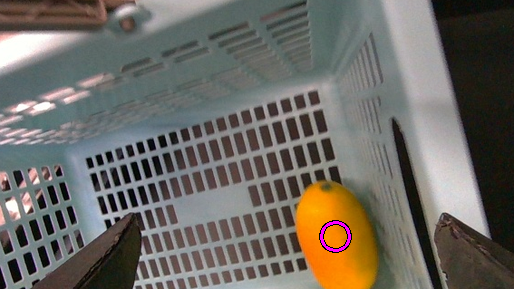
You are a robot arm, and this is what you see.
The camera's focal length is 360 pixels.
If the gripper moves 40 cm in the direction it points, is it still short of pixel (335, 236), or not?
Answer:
nope
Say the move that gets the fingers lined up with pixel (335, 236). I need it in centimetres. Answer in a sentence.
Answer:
Shift it 6.4 cm to the right and 15.1 cm down.
